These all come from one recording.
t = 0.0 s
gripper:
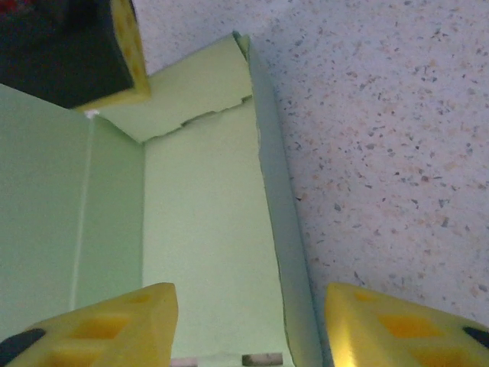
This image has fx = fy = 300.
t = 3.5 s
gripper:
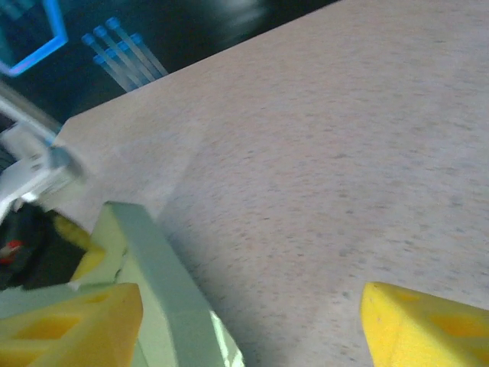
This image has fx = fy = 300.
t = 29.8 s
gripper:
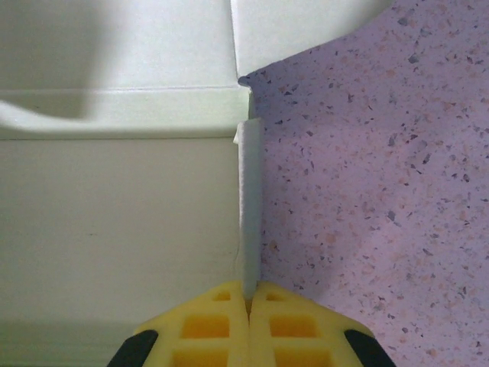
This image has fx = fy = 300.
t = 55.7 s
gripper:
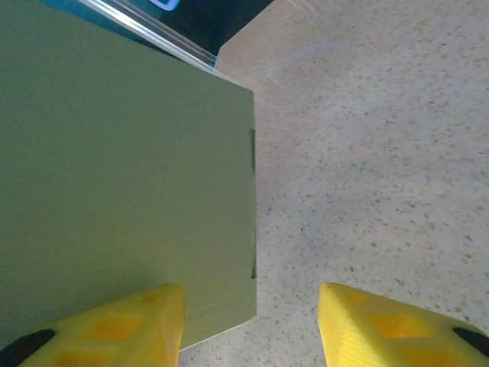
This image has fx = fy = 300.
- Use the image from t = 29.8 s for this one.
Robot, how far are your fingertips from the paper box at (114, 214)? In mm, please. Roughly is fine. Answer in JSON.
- {"answer_mm": 72}
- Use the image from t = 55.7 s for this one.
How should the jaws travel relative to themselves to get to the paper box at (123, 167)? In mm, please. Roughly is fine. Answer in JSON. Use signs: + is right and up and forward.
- {"right_mm": -38, "up_mm": 38, "forward_mm": 14}
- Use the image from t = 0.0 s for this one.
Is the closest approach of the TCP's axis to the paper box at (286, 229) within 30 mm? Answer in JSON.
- {"answer": true}
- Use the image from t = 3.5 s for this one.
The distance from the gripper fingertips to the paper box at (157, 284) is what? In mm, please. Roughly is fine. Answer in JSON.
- {"answer_mm": 146}
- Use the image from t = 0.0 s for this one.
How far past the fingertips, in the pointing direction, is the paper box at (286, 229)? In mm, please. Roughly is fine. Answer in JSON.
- {"answer_mm": 39}
